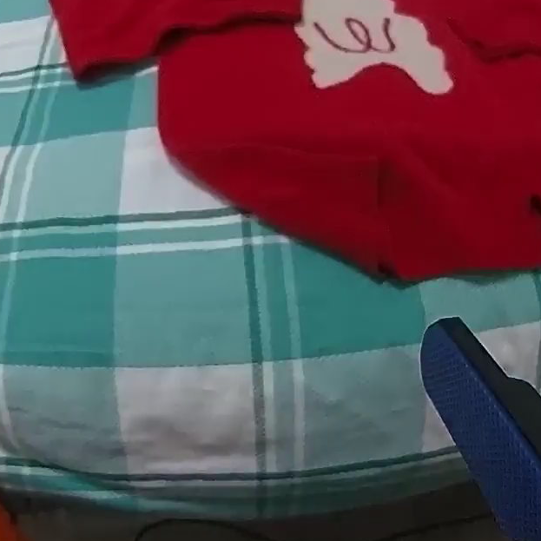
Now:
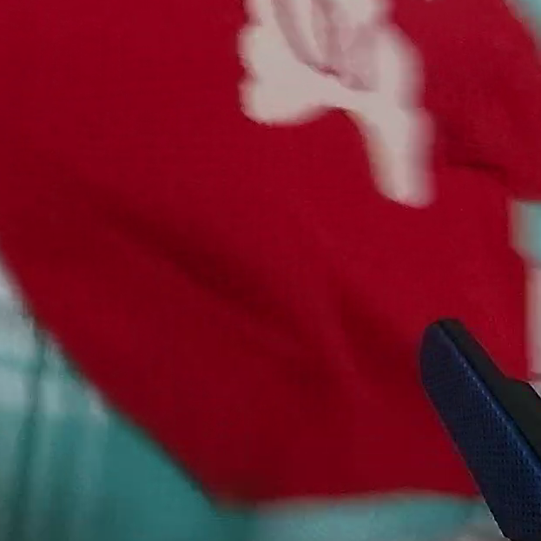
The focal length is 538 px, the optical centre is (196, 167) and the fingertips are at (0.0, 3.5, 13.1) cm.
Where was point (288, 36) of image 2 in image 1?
[334, 44]
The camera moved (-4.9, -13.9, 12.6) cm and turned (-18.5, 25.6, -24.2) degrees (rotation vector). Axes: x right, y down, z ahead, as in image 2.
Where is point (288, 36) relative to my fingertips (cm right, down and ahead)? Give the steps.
In image 1: (334, 44)
Lens distortion: small
Without the rotation = (334, 44) rotated by (18.5, -25.6, 24.2) degrees = (178, -125)
Disparity in y = -125 - 36 = -161 px
Pixels from centre = -125 - 167 = -292 px
Depth = (focal length * move down - pixels from centre * move ahead) / disparity = (538 * (-13.9) - (-292) * 12.6) / (-161) = (-7478.2 - (-3679.2)) / (-161) = -3799 / (-161) = 23.6 cm
Right of the camera ~ 4.2 cm
Down from the camera ~ -6.0 cm
From the fingertips = (right, down, depth) - fingertips = (4.2, -6.0, 23.6) - (0.0, 3.5, 13.1) = (4.2, -9.5, 10.5) cm
Between the fingers? no
